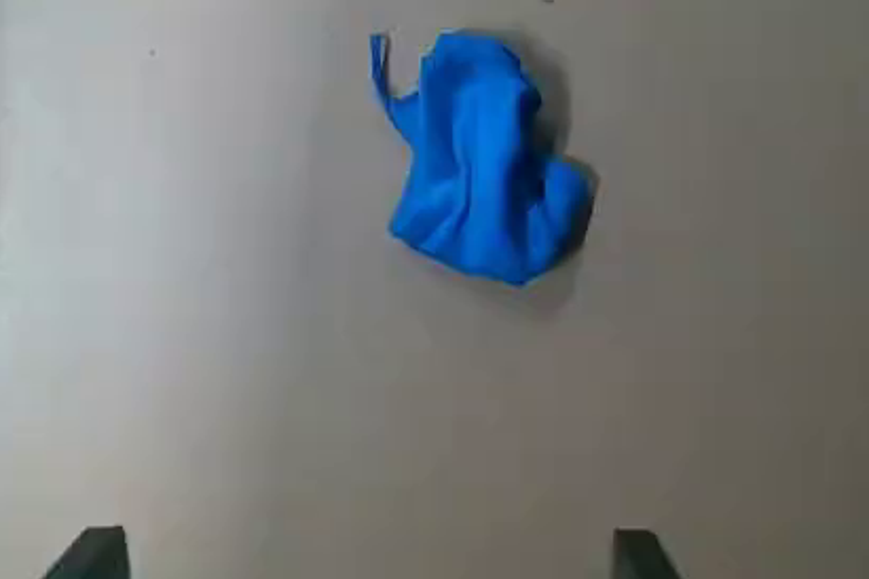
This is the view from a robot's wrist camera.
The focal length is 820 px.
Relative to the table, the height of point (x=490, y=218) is 0.039 m.
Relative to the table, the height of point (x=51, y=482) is 0.000 m.
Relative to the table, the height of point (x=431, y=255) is 0.023 m.
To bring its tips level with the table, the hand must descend 0.404 m.
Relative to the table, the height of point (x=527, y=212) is 0.029 m.
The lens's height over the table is 0.546 m.
